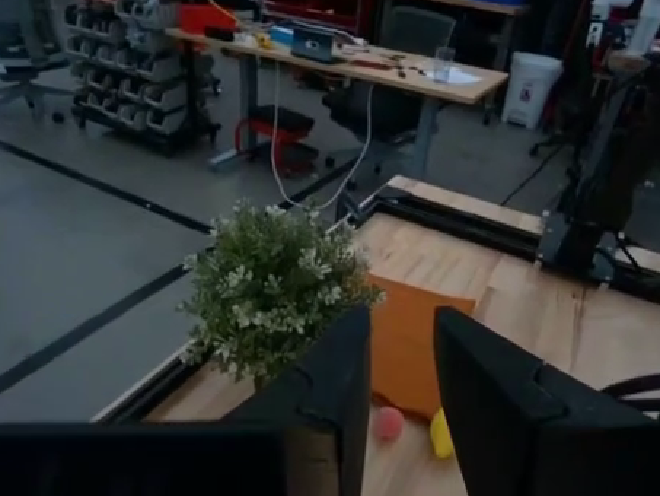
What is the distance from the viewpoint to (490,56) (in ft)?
15.926

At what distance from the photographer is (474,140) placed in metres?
4.088

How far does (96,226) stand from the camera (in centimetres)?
246.0

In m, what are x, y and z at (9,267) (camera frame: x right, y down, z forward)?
(-1.394, 0.086, 2.133)

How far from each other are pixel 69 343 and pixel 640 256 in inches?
71.68

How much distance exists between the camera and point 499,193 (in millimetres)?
3195

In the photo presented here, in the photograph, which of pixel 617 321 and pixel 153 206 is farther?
pixel 153 206

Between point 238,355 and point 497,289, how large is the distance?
1.548 feet

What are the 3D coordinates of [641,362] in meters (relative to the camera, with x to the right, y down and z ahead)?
(0.422, 0.155, 0.607)

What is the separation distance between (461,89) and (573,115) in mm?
1985

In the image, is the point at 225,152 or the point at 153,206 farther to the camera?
the point at 225,152

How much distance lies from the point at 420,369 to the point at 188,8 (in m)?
2.902

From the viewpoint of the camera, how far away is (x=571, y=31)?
434.3 centimetres

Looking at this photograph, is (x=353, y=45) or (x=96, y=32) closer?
(x=353, y=45)

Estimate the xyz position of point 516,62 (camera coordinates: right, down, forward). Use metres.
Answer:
(1.842, -1.834, 4.538)

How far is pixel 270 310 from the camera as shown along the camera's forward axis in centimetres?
40.2

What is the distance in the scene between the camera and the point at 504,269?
30.73 inches

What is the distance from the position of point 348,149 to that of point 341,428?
3582 mm

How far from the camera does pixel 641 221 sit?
2866 mm

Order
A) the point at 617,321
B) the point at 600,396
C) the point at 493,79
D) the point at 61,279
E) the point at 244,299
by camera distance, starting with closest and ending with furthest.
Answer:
the point at 600,396 < the point at 244,299 < the point at 617,321 < the point at 61,279 < the point at 493,79

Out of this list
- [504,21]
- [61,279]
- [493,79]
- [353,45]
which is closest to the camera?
[61,279]

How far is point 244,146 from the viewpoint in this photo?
3304 mm

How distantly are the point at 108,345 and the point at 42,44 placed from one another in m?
2.846
